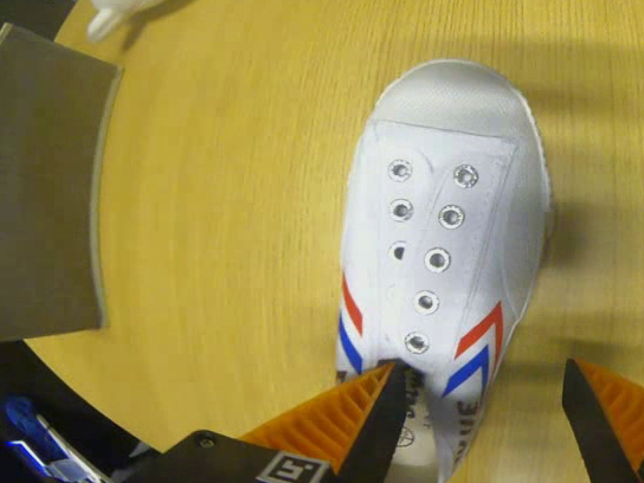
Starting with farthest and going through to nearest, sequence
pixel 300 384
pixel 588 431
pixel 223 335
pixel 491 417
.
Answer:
pixel 223 335 → pixel 300 384 → pixel 491 417 → pixel 588 431

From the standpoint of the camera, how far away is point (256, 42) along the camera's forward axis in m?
0.255

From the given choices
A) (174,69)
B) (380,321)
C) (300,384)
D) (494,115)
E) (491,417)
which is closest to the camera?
(494,115)

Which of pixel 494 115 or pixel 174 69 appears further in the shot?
pixel 174 69

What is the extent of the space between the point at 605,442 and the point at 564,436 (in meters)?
0.115

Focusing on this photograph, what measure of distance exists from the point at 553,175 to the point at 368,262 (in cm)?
10.5

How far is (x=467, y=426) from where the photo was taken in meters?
0.143

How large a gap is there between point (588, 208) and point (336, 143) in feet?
0.478

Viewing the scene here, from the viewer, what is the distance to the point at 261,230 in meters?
0.246

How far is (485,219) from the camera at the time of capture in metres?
0.134

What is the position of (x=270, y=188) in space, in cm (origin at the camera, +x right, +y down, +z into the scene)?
(-3.4, -3.6, 24.2)

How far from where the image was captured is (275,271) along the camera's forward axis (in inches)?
9.51

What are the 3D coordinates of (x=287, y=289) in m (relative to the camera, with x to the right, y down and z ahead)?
(-0.023, 0.033, 0.238)

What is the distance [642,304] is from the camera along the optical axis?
144 mm

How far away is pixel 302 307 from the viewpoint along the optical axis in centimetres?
23.3

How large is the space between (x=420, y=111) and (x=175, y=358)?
0.281 m

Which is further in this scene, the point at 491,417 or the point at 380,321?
the point at 491,417

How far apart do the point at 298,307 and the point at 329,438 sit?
134mm

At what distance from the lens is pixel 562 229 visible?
0.536 ft

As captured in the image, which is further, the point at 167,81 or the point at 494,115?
the point at 167,81

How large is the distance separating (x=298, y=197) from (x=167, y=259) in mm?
135

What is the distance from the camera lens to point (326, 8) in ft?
0.751

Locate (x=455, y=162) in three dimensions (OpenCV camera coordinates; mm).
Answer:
(50, -35, 139)
